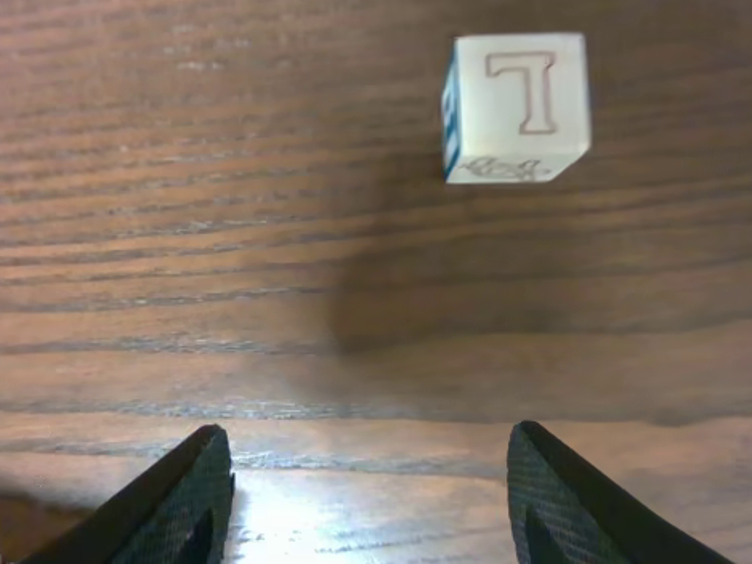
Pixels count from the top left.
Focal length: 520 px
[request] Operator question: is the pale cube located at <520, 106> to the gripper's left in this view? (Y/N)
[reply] N.
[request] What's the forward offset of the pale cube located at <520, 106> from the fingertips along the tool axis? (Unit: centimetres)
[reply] 5.5
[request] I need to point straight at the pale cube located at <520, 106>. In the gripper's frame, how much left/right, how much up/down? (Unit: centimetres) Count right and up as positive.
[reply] 3.7, 5.6
